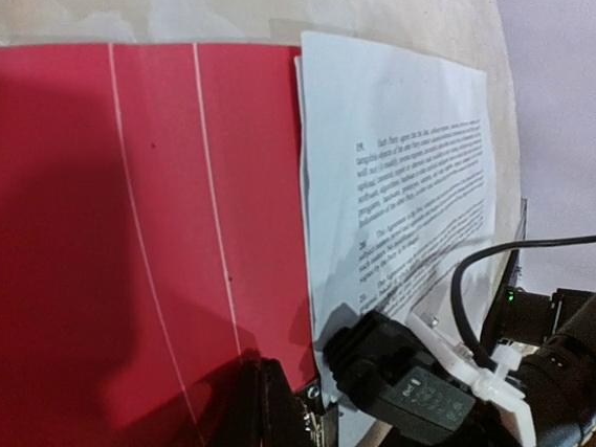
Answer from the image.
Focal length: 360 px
Moving straight along its axis, the tool tip reaches the level of the sheet near (398, 163) after 6.6cm.
To line the gripper up with the red cover near (116, 245), it should move 2.9cm left and 4.9cm up.
The TCP must translate sideways to align with the sheet near (398, 163), by 5.6cm right.
